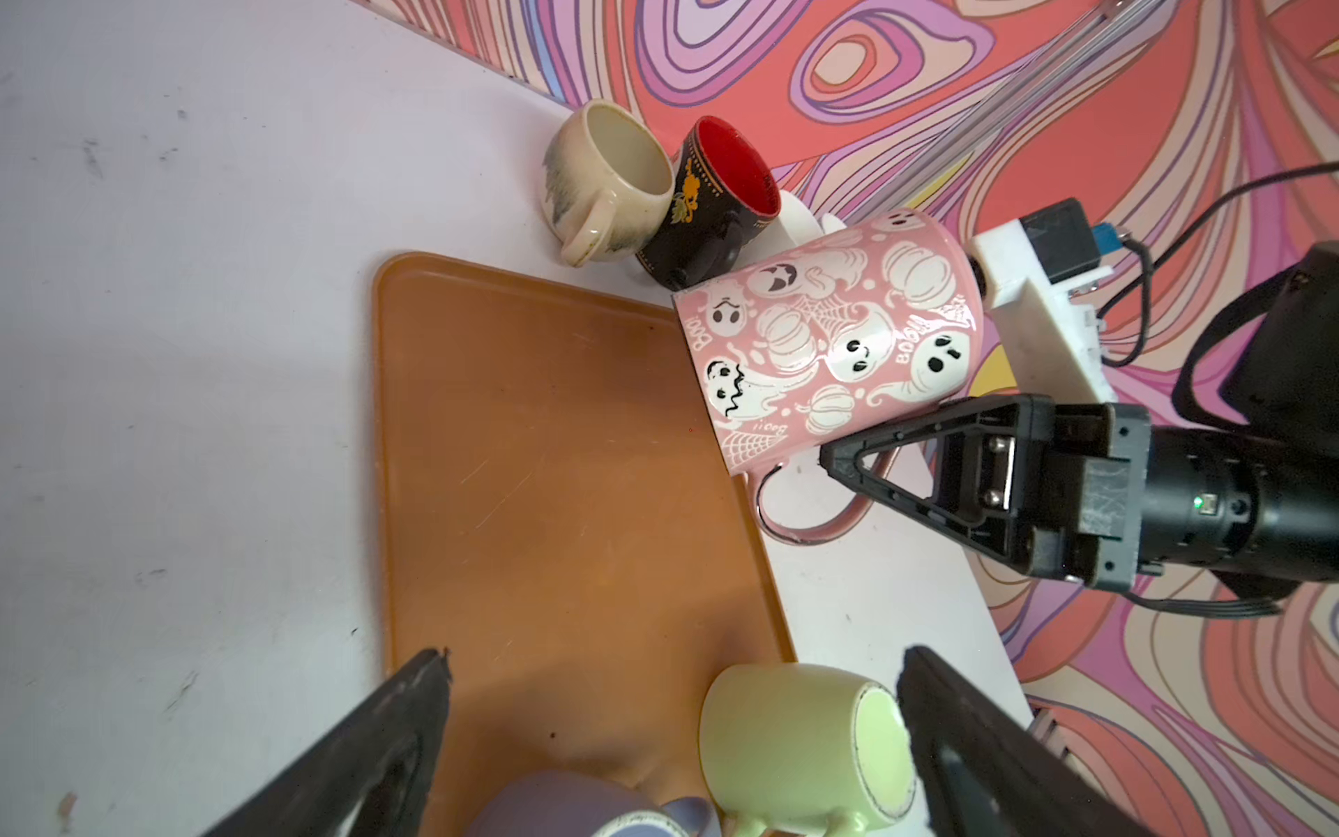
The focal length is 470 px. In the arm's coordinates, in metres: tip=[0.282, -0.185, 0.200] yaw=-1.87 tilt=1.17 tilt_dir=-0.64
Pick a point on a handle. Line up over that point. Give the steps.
Handle: at (588, 239)
Where the gripper would land: (423, 719)
Offset right in the picture ≈ 0.020 m
Offset up in the picture ≈ 0.264 m
Picture right, in the arm's axes = (cos(yaw), sin(yaw)) = (cos(-1.87), sin(-1.87)) = (-0.295, -0.956)
Picture up, in the arm's axes = (-sin(yaw), cos(yaw)) = (0.956, -0.295)
Move = offset right · picture right + offset up · picture up = 0.020 · (-0.295, -0.956) + 0.264 · (0.956, -0.295) = (0.246, -0.097) m
Target = tip + move = (0.282, -0.185) + (0.246, -0.097) = (0.528, -0.282) m
Length of the move = √(0.246² + (-0.097)²) = 0.264 m
Lined up already (within 0.02 m)? 0.264 ≥ 0.02, so no
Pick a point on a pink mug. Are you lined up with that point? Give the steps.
Pink mug: at (834, 338)
Where the gripper would land: (423, 719)
Offset right in the picture ≈ 0.074 m
Offset up in the picture ≈ 0.116 m
Picture right, in the arm's axes = (cos(yaw), sin(yaw)) = (cos(-1.87), sin(-1.87)) = (-0.295, -0.956)
Picture up, in the arm's axes = (-sin(yaw), cos(yaw)) = (0.956, -0.295)
Move = offset right · picture right + offset up · picture up = 0.074 · (-0.295, -0.956) + 0.116 · (0.956, -0.295) = (0.089, -0.105) m
Target = tip + move = (0.282, -0.185) + (0.089, -0.105) = (0.371, -0.290) m
Length of the move = √(0.089² + (-0.105)²) = 0.138 m
Lined up (within 0.02 m)? 0.138 ≥ 0.02, so no
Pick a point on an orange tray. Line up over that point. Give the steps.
Orange tray: at (574, 556)
Where the gripper would land: (423, 719)
Offset right in the picture ≈ 0.066 m
Offset up in the picture ≈ 0.082 m
Picture right, in the arm's axes = (cos(yaw), sin(yaw)) = (cos(-1.87), sin(-1.87)) = (-0.295, -0.956)
Picture up, in the arm's axes = (-sin(yaw), cos(yaw)) = (0.956, -0.295)
Move = offset right · picture right + offset up · picture up = 0.066 · (-0.295, -0.956) + 0.082 · (0.956, -0.295) = (0.059, -0.087) m
Target = tip + move = (0.282, -0.185) + (0.059, -0.087) = (0.341, -0.272) m
Length of the move = √(0.059² + (-0.087)²) = 0.105 m
Lined up already (within 0.02 m)? 0.105 ≥ 0.02, so no
